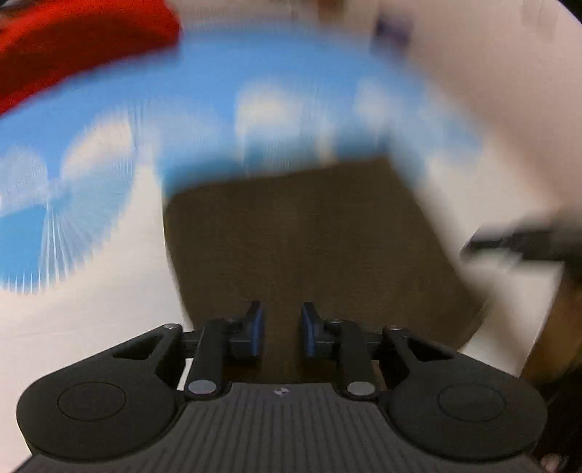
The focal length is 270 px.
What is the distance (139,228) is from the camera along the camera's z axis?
297 millimetres

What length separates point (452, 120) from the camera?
2.345ft

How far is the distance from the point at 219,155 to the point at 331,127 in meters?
0.24

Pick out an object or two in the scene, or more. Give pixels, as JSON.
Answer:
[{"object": "pants", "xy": [313, 247]}]

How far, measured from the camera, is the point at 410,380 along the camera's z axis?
0.06 metres

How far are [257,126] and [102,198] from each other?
0.29 metres

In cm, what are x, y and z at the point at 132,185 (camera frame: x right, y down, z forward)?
(-21.5, -8.6, 33.2)

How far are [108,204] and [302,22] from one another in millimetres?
1542

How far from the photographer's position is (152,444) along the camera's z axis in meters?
0.04

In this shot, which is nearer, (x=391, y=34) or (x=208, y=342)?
(x=208, y=342)

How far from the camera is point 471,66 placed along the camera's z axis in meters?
0.92

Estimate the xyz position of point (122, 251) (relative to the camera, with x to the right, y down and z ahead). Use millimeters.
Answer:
(-189, 5, 276)

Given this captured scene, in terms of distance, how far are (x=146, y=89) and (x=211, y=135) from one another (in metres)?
0.27

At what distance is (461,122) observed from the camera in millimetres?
733

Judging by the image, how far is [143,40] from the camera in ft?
1.72

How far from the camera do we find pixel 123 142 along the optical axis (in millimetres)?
378

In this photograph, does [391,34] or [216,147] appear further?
[391,34]
